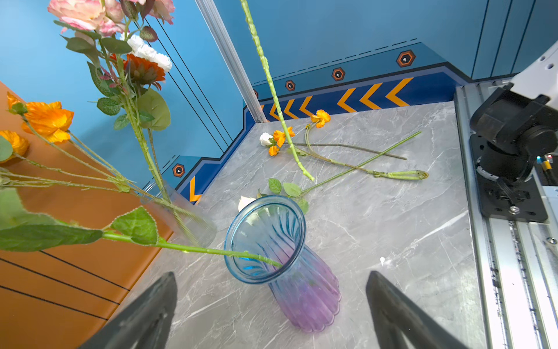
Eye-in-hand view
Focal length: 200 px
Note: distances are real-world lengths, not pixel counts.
[request] Can you estimate how far point (x=188, y=23) is from point (x=218, y=115)?
[reply] 30.7 cm
[request] So how far away from us is point (x=188, y=23) in this picture?
[reply] 68.7 cm
[request] Compared with point (x=411, y=56), is point (x=218, y=115) closer to the camera? (yes/no)
[reply] no
[request] How far into the scene is point (x=128, y=70), counting from the camera?
[reply] 31.7 cm
[request] Next: point (x=247, y=243) or point (x=209, y=83), which is closer to the camera?
[reply] point (x=247, y=243)
[request] the depth at point (x=389, y=31)?
[reply] 55.0 cm
